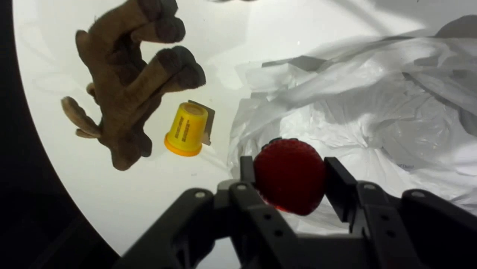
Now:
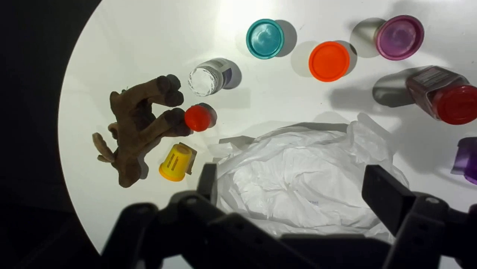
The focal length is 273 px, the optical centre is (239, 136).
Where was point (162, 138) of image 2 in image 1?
[163, 96]
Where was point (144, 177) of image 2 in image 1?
[148, 154]
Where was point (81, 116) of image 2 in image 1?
[50, 79]
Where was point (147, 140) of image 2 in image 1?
[139, 99]
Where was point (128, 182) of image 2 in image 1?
[125, 163]
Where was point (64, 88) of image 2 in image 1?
[18, 40]
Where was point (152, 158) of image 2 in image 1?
[154, 127]
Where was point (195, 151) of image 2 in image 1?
[212, 111]
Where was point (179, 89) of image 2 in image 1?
[177, 14]
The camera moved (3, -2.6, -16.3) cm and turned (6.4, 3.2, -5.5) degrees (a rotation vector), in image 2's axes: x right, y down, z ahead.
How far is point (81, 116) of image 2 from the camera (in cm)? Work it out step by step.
Match in image 1: (50, 79)
Lens distortion: small
Without the rotation = (50, 79) rotated by (-6.4, -3.2, 5.5) degrees = (36, 90)
Parallax in x = 36 - 81 = -45 px
Pixels from centre = 36 - 239 = -203 px
Depth = (focal length * move right - pixels from centre * move ahead) / parallax = (273 * 3 - (-203) * (-16.3)) / (-45) = (819 - 3308.9) / (-45) = -2489.9 / (-45) = 55.3 cm
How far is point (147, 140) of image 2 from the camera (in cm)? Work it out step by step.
Match in image 1: (139, 99)
Lens distortion: small
Without the rotation = (139, 99) rotated by (-6.4, -3.2, 5.5) degrees = (125, 119)
Parallax in x = 125 - 147 = -22 px
Pixels from centre = 125 - 239 = -114 px
Depth = (focal length * move right - pixels from centre * move ahead) / parallax = (273 * 3 - (-114) * (-16.3)) / (-22) = (819 - 1858.2) / (-22) = -1039.2 / (-22) = 47.2 cm
